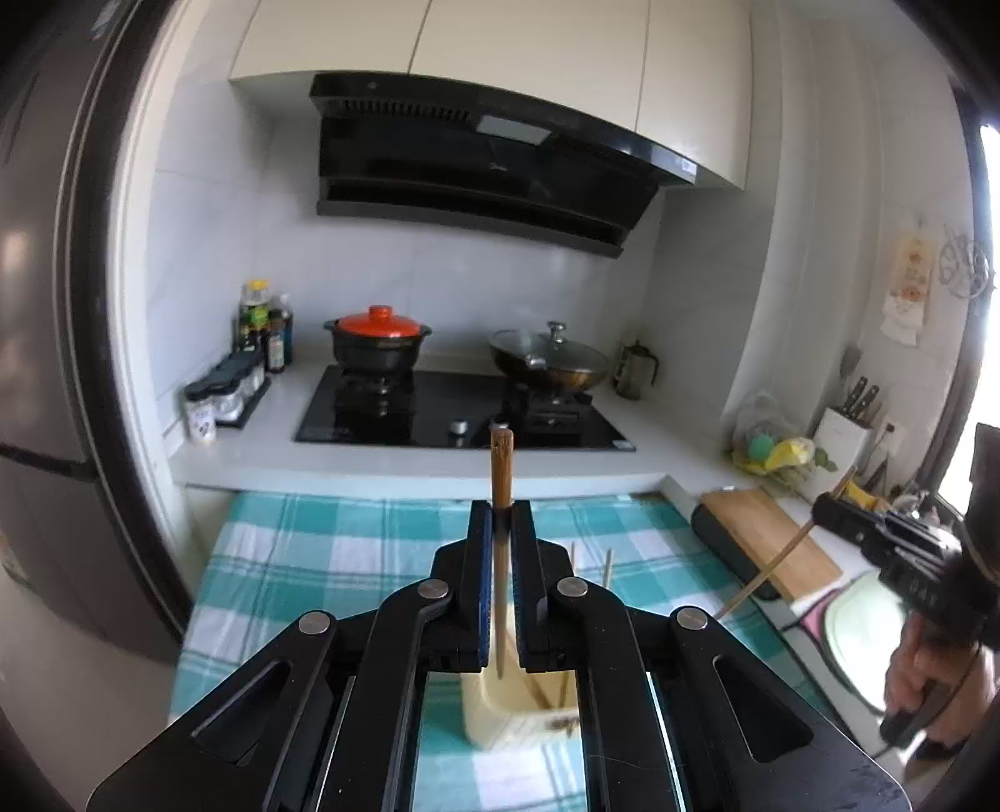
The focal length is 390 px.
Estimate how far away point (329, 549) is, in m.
0.526
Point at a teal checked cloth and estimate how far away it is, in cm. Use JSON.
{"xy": [286, 556], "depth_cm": 48.7}
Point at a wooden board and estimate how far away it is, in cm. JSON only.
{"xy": [755, 519], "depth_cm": 63.7}
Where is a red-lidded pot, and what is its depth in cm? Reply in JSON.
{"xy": [380, 342], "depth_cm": 77.5}
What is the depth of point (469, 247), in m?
1.057
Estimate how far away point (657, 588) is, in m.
0.559
